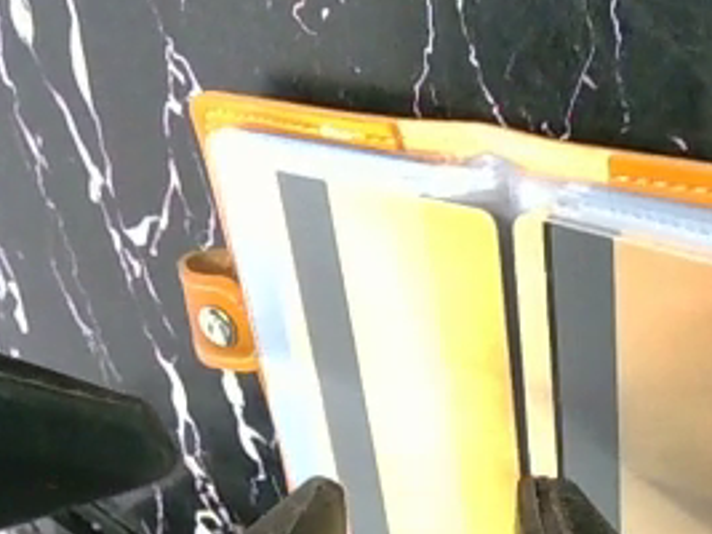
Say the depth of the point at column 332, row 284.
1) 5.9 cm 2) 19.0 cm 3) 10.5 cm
2)
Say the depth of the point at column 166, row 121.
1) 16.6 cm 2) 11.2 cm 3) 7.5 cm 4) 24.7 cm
4)
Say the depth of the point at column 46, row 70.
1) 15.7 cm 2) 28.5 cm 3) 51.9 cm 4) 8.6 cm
2)
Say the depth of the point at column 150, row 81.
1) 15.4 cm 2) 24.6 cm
2)
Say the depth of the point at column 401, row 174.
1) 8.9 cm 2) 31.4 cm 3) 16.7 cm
3)
